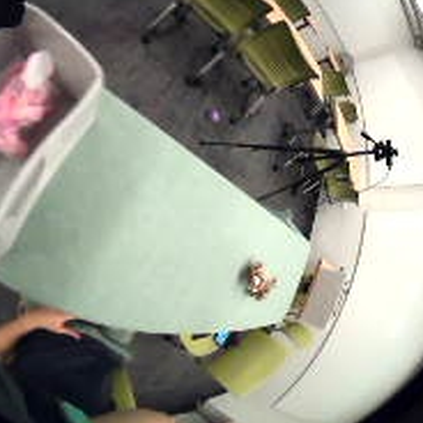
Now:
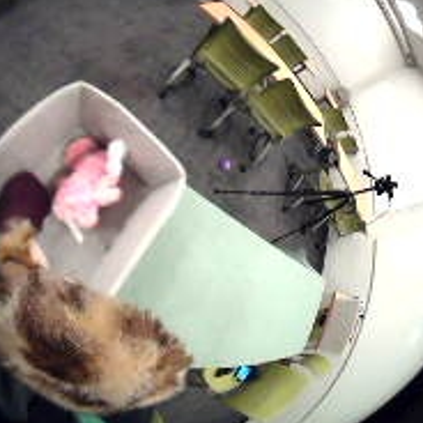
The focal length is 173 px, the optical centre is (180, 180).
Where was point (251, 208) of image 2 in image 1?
[240, 163]
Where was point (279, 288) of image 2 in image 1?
[263, 237]
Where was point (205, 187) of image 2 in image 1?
[189, 137]
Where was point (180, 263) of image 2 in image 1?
[150, 198]
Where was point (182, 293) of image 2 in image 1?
[153, 233]
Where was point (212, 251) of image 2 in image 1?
[188, 187]
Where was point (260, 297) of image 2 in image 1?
[242, 245]
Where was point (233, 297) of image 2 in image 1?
[212, 242]
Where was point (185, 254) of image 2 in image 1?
[155, 188]
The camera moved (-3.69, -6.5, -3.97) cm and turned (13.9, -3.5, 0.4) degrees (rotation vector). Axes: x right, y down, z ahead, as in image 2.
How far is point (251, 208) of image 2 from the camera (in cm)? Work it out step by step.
Match in image 1: (240, 163)
Lens distortion: small
Without the rotation = (240, 163) rotated by (-13.9, 3.5, -0.4) degrees = (253, 205)
Parallax in y = 205 - 208 = -3 px, too small to triangulate
Depth by eye ≈ 133.6 cm
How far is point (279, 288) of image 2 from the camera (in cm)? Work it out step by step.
Match in image 1: (263, 237)
Lens distortion: too large to triangulate
Depth by eye ≈ 42.7 cm
